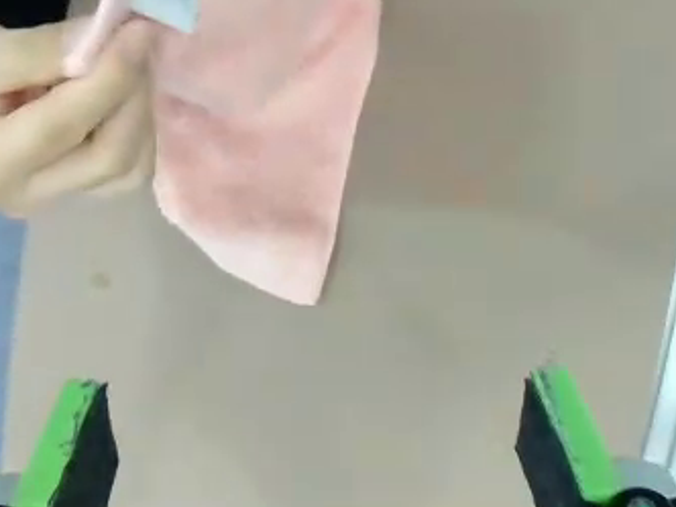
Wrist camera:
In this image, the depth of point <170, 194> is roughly 59.4 centimetres.
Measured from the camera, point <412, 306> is 59.3 centimetres away.
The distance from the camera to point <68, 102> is 24.4 centimetres.
